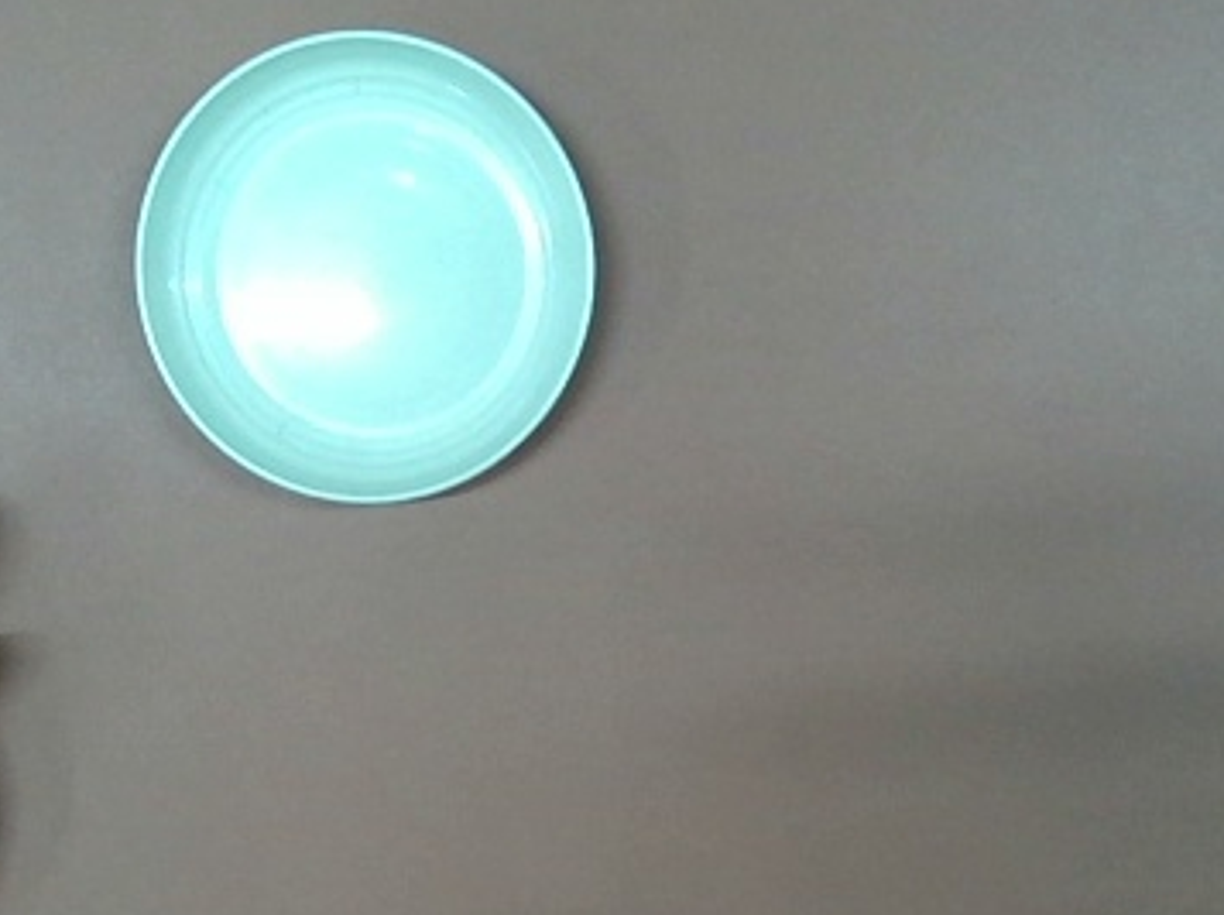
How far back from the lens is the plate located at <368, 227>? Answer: 23.1 inches.
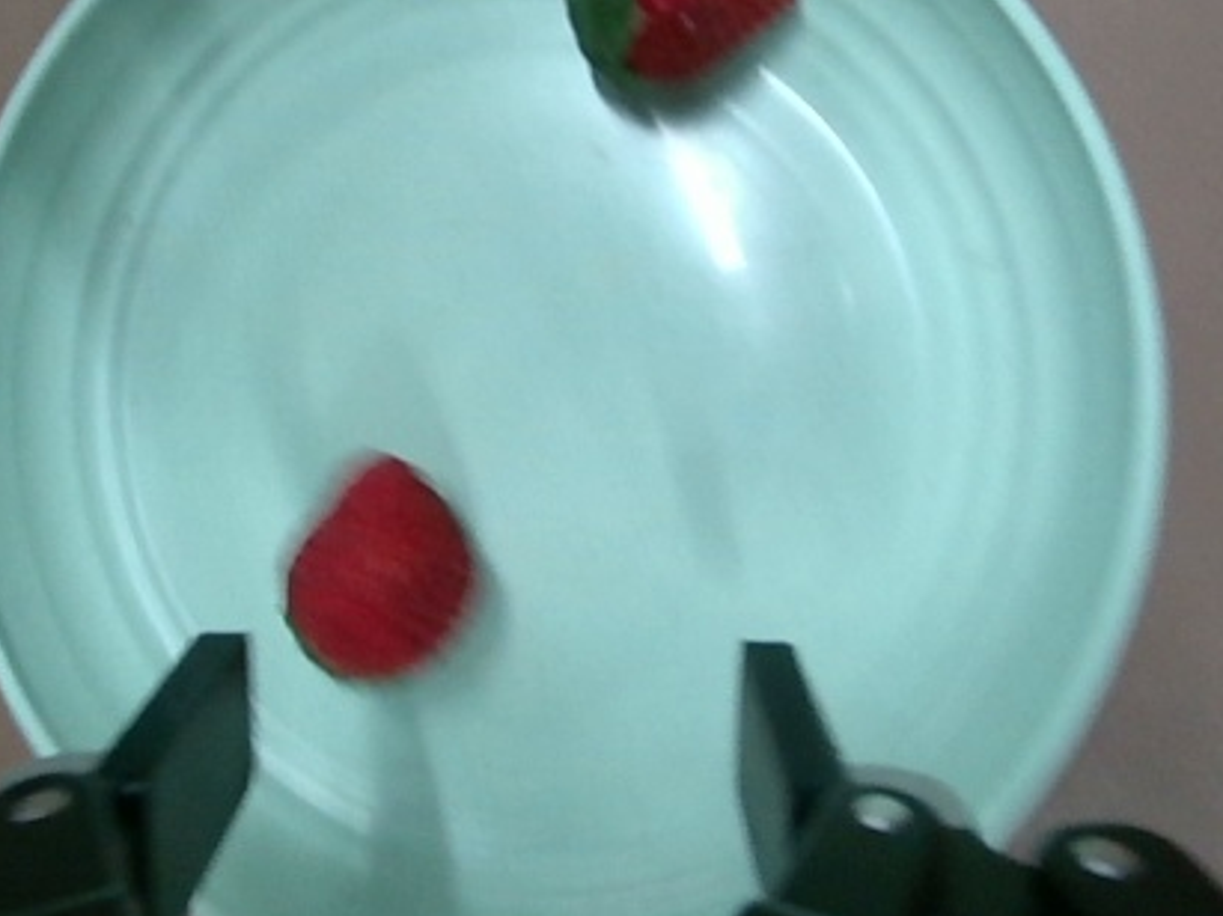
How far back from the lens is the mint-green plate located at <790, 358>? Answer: 7.6 inches.
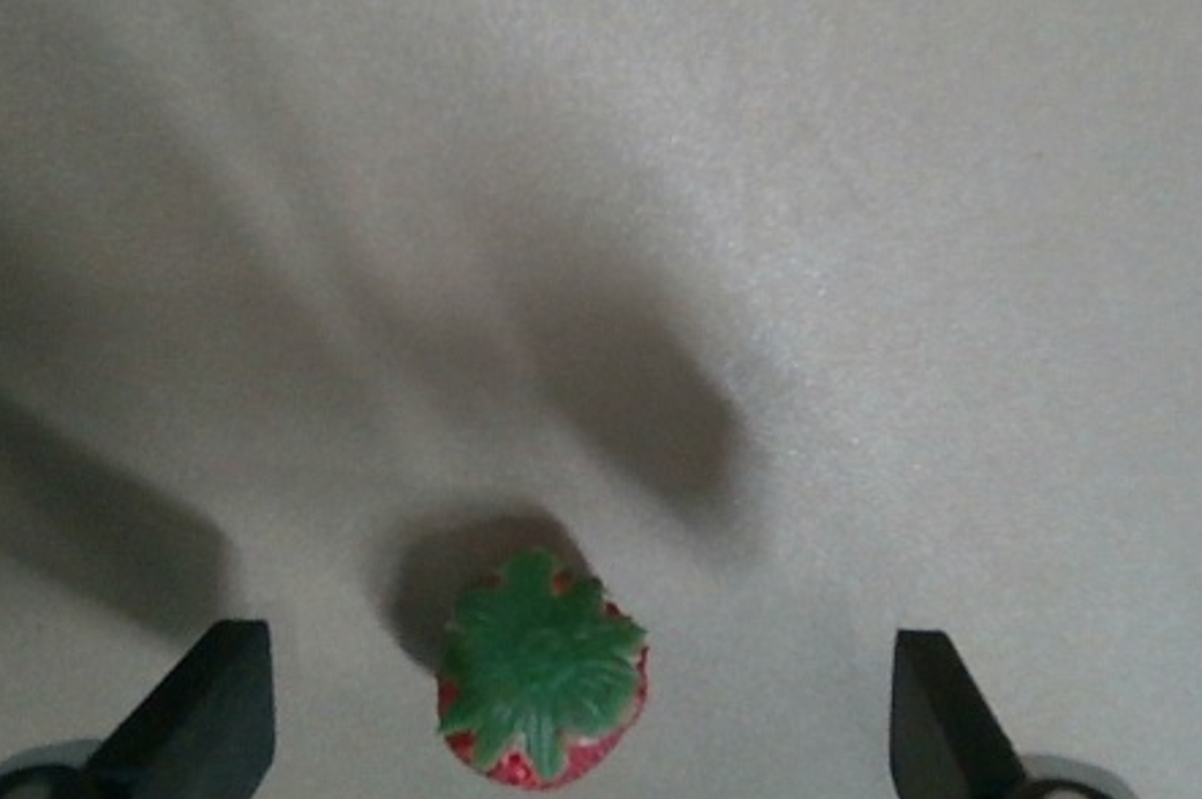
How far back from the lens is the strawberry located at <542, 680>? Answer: 5.7 inches.
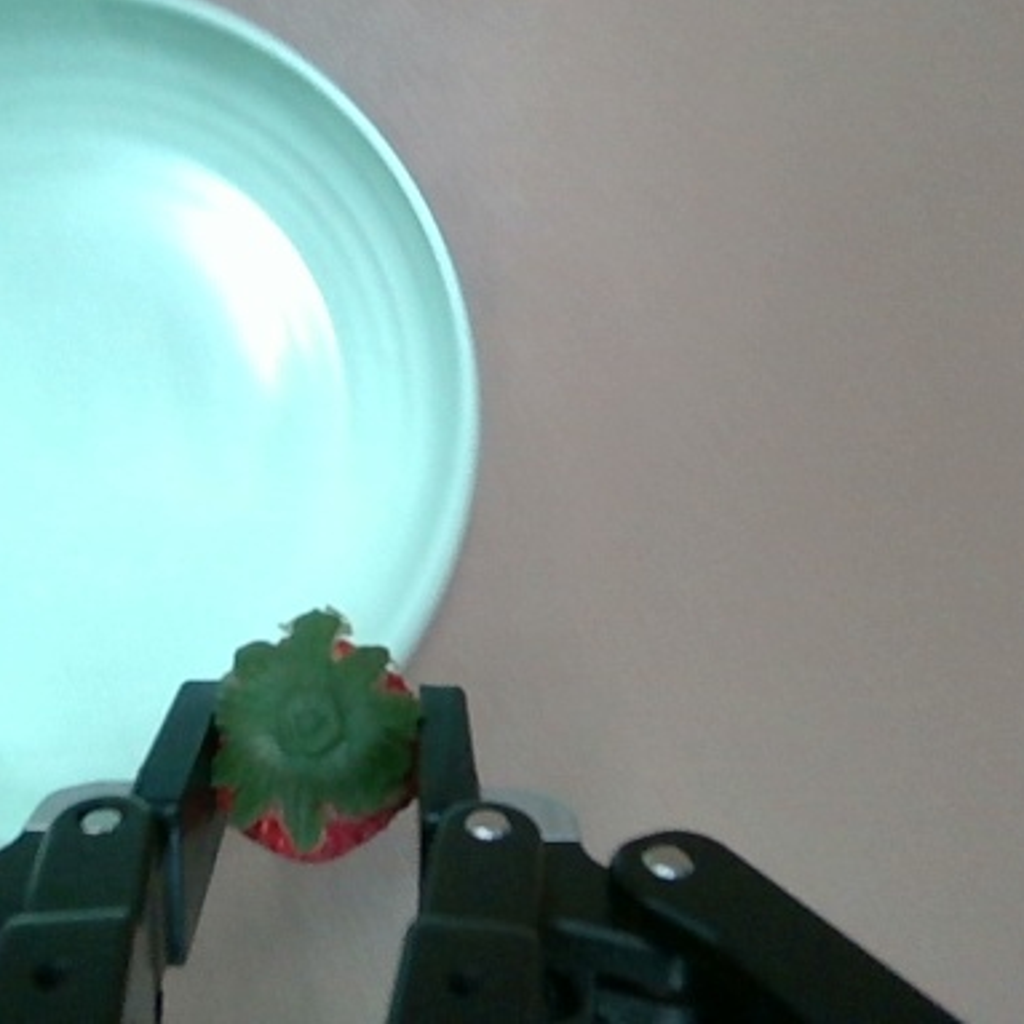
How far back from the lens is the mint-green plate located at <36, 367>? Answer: 10.0 inches.
